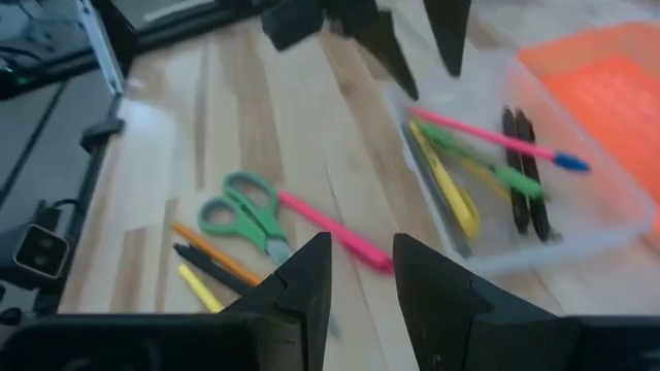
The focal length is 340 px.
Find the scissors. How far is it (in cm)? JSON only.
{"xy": [253, 225], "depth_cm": 30.7}
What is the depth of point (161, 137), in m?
0.435
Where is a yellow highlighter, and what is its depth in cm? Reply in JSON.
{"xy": [461, 205], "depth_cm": 26.8}
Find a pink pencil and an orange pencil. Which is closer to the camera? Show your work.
Pink pencil: at (564, 160), depth ≈ 25.5 cm
Orange pencil: at (182, 230), depth ≈ 32.6 cm
Depths: 25.5 < 32.6
Closer: pink pencil
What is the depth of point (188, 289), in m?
0.290
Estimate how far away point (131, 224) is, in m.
0.351
